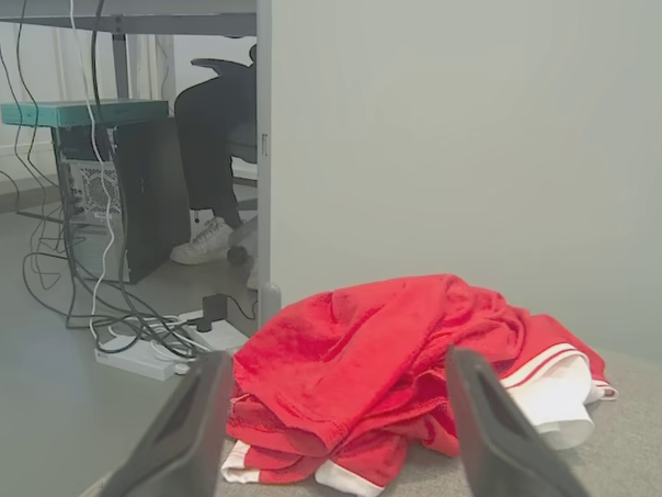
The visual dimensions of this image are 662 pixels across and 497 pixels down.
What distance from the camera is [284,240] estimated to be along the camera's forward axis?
37.28 inches

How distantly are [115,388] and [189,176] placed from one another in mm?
818

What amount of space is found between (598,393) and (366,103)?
1.853ft

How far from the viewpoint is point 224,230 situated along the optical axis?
1.772 metres

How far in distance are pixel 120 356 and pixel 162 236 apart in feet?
1.881

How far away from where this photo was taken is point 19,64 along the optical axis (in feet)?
7.086

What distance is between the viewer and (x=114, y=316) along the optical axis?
4.326 feet

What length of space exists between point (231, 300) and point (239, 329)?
0.163 m

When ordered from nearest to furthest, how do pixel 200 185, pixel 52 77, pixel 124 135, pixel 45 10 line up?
pixel 45 10
pixel 124 135
pixel 200 185
pixel 52 77

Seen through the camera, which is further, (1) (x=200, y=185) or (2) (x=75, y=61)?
(2) (x=75, y=61)

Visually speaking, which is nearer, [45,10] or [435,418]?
[435,418]

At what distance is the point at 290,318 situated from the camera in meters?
0.450

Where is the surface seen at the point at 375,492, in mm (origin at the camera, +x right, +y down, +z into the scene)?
(25, 136, 286)

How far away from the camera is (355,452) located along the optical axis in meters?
0.295

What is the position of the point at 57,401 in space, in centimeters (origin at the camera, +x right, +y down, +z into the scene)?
(-51.0, 28.4, 98.5)

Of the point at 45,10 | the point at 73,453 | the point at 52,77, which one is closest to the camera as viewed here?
the point at 73,453

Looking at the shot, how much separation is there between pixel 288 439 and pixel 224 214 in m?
1.495

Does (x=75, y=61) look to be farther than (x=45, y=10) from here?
Yes

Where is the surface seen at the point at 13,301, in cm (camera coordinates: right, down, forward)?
(-82.9, 13.8, 141.7)

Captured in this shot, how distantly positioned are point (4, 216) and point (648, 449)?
7.950ft

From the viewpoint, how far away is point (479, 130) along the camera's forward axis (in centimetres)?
77.1

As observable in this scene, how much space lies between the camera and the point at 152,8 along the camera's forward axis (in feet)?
3.290

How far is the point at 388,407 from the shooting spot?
0.301 m
